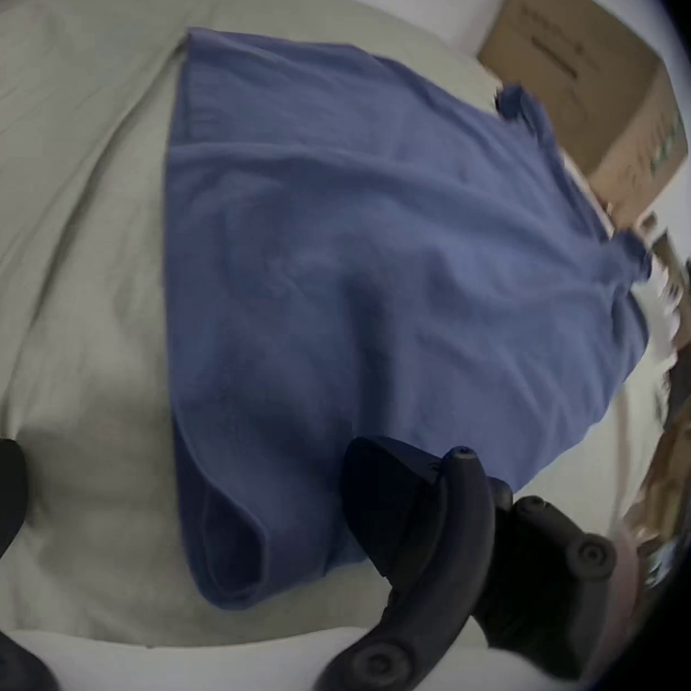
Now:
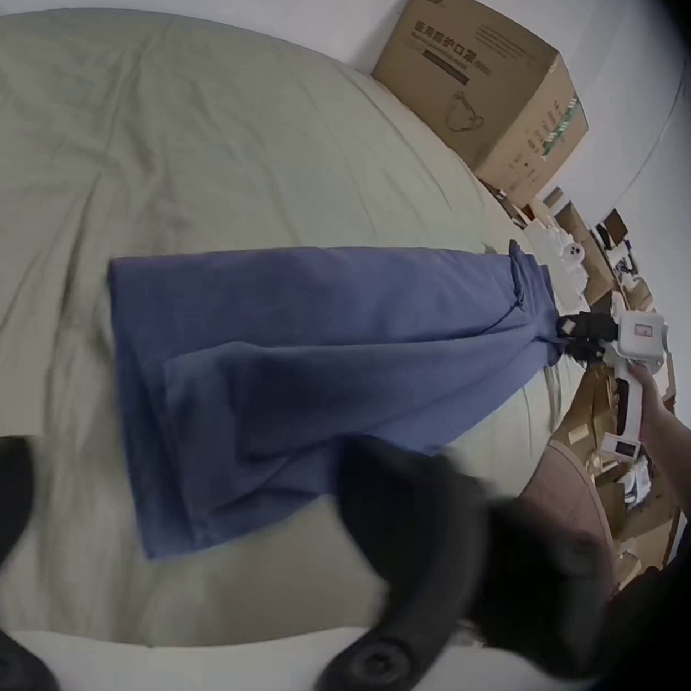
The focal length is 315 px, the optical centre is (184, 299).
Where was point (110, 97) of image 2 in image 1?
[175, 38]
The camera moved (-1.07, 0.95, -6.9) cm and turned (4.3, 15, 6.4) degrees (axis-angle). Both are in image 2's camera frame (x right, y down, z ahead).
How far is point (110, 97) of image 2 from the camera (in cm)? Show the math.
Same point in image 1: (175, 38)
Lens distortion: too large to triangulate
Estimated depth ≈ 28.5 cm
